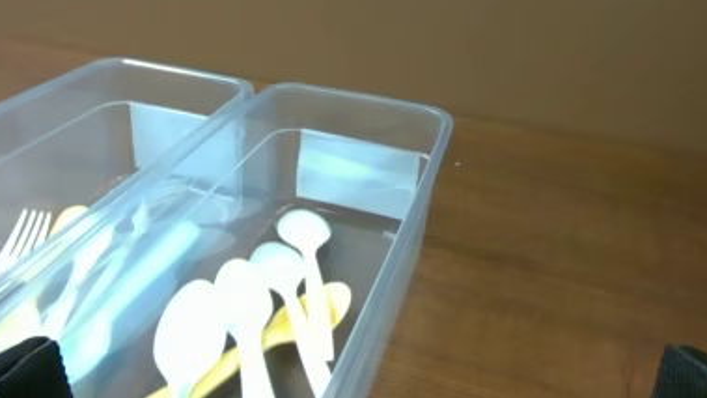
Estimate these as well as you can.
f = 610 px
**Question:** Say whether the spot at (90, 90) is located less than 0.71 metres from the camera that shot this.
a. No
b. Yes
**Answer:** b

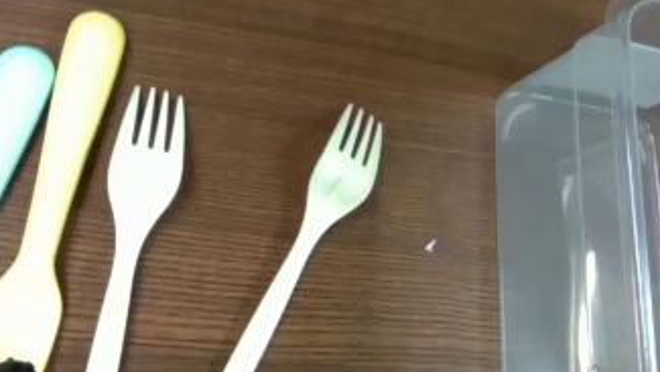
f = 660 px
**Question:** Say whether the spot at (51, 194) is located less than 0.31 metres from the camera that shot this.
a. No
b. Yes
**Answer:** b

